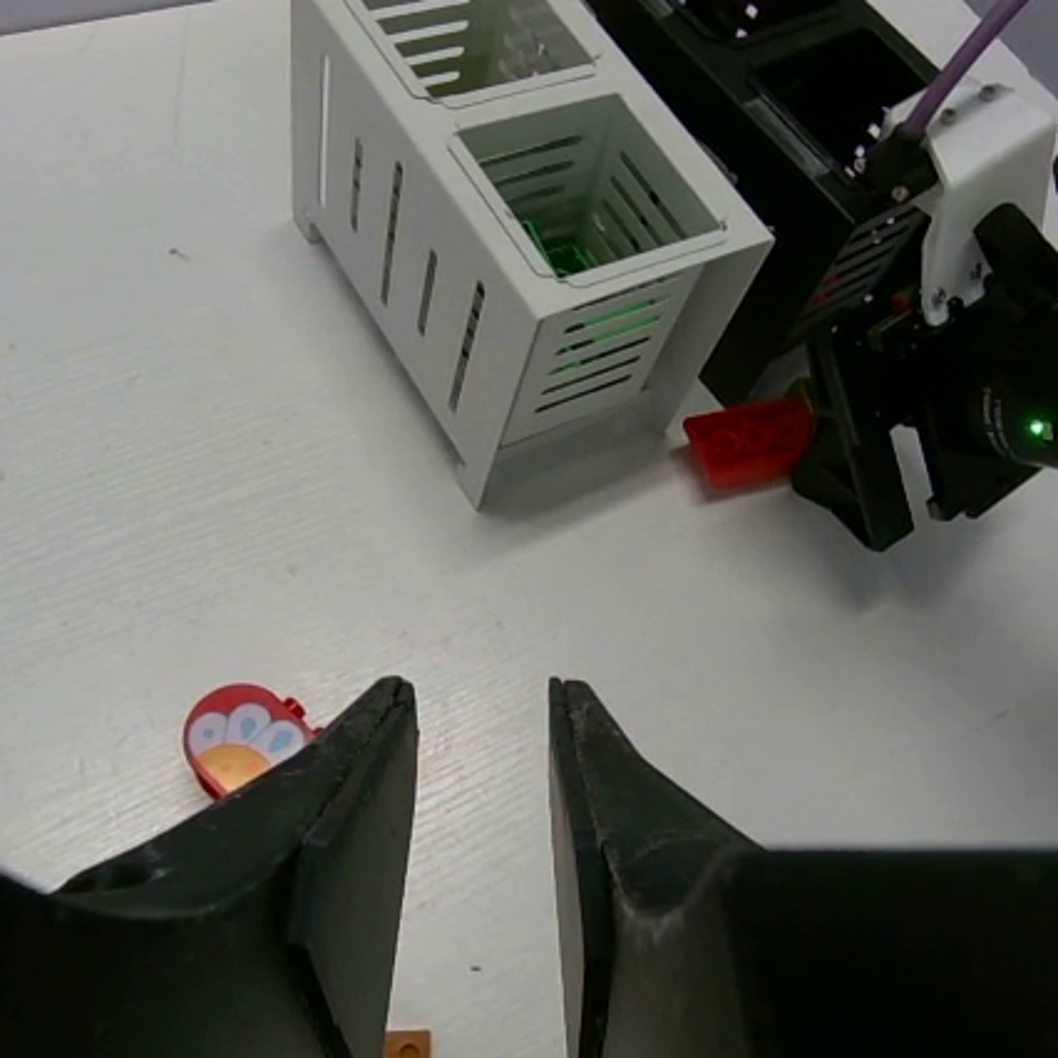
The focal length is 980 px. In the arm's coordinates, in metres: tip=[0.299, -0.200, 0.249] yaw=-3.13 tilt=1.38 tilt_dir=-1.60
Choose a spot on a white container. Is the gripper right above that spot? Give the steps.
White container: at (480, 145)
Where the gripper would land: (371, 935)
Gap right in the image ≈ 0.010 m
Gap up in the image ≈ 0.265 m
Image right, in the arm's axes = (cos(yaw), sin(yaw)) = (cos(-3.13), sin(-3.13)) = (-1.000, -0.012)
Image up, in the arm's axes = (-sin(yaw), cos(yaw)) = (0.012, -1.000)
Move = gap right × image right + gap up × image up = 0.010 × (-1.000, -0.012) + 0.265 × (0.012, -1.000) = (-0.007, -0.265) m
Target = tip + move = (0.299, -0.200) + (-0.007, -0.265) = (0.292, -0.465) m
Length of the move = √((-0.007)² + (-0.265)²) = 0.265 m
Lined up (within 0.02 m)? 0.265 ≥ 0.02, so no
